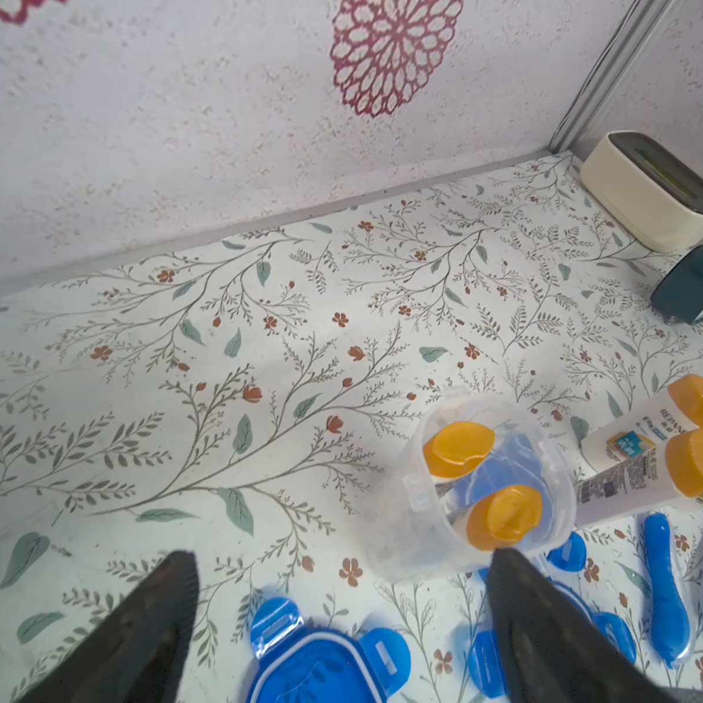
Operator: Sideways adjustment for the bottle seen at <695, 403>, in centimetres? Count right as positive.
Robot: 25.3
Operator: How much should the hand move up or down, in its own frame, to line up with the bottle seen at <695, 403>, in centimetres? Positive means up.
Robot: -7.7
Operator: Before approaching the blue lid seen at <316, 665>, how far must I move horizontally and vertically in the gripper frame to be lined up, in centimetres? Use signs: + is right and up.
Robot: [-2.3, -18.7]
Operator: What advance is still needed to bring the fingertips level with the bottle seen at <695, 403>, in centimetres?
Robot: 17.9
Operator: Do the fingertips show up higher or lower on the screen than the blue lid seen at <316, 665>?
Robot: higher
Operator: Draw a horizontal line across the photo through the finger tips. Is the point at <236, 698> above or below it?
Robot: below
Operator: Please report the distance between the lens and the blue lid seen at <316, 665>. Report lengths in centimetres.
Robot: 24.4
